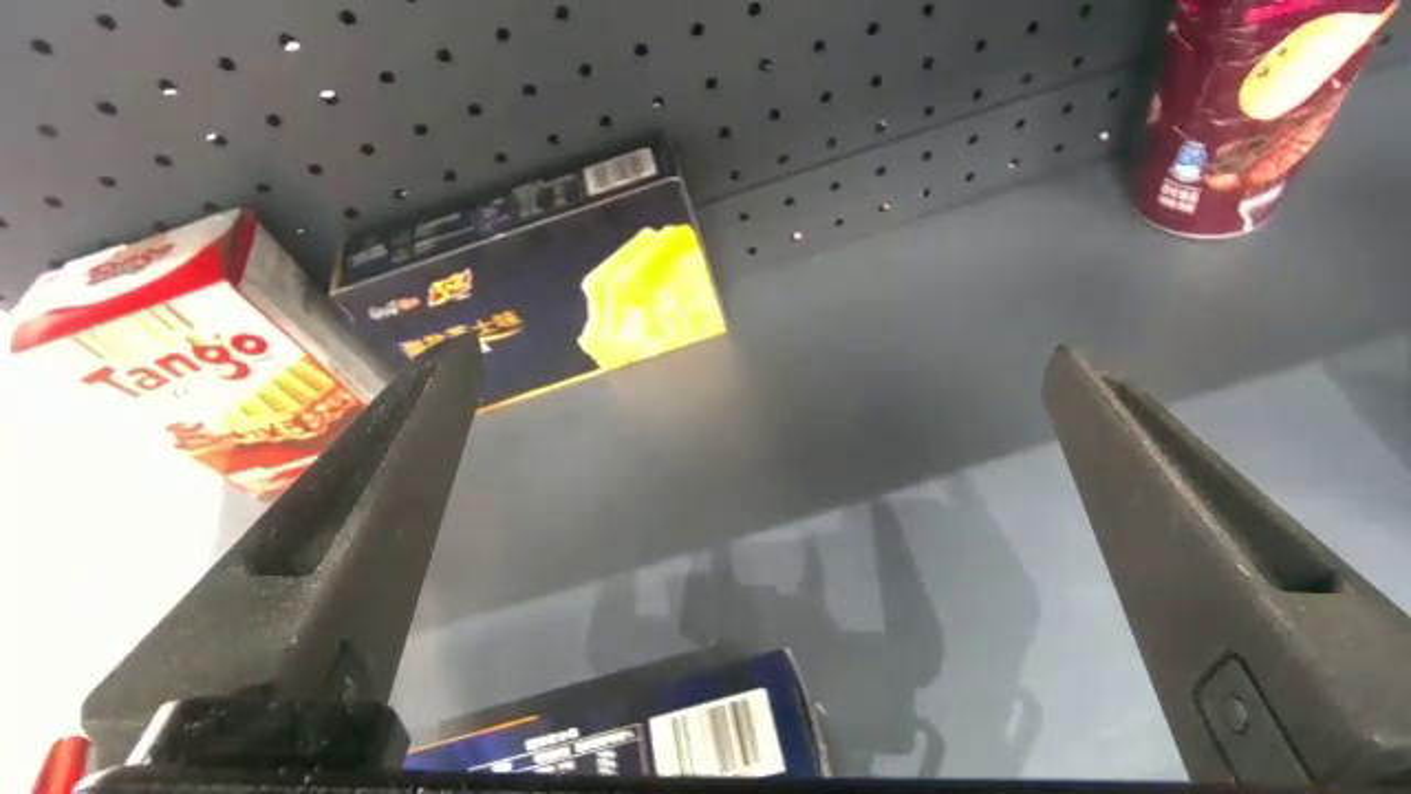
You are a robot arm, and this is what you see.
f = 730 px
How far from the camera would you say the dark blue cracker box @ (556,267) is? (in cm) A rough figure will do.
33 centimeters.

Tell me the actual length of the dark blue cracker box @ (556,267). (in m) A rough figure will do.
0.16 meters.

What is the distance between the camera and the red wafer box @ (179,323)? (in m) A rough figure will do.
0.29 meters.

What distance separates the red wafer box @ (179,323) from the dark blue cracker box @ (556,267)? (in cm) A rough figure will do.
15 centimeters.

